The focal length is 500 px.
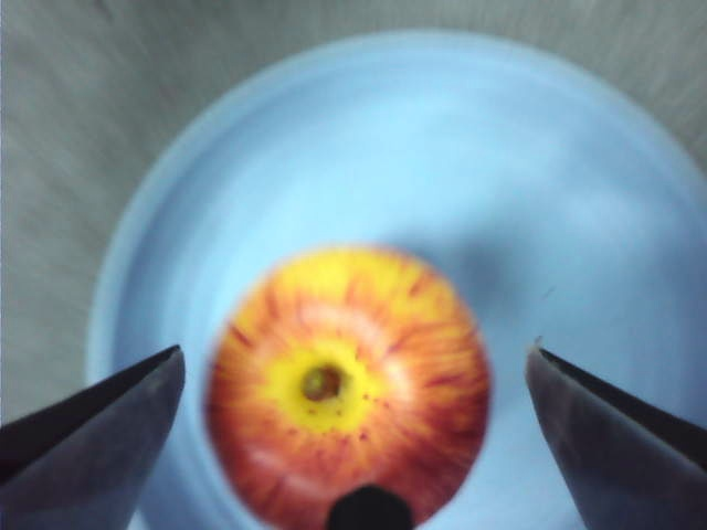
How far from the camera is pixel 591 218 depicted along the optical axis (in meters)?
0.176

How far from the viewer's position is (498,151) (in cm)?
17.9

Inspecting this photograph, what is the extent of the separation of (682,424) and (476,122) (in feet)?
0.393

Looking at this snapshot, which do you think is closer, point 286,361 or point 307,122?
point 286,361

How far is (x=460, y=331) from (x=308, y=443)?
4.1 centimetres

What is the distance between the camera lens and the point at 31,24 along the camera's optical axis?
7.52 inches

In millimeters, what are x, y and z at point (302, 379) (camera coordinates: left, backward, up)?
(13, -111, -26)

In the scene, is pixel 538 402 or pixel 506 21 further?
pixel 506 21

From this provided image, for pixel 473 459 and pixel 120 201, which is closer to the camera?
pixel 473 459

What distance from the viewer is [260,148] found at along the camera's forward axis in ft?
0.573

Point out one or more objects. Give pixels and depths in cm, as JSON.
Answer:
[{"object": "blue plate", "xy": [485, 156], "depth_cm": 18.0}, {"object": "apple", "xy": [346, 396], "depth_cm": 11.0}]

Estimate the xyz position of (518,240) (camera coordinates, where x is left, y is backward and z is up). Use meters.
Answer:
(-0.056, -0.177, 0.008)

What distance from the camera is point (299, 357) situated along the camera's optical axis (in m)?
0.111

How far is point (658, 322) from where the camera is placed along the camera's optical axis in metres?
0.174

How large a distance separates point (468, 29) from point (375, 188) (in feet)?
0.228

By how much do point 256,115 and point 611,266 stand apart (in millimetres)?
134

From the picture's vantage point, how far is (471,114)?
0.585 feet

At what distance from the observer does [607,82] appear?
0.183 metres
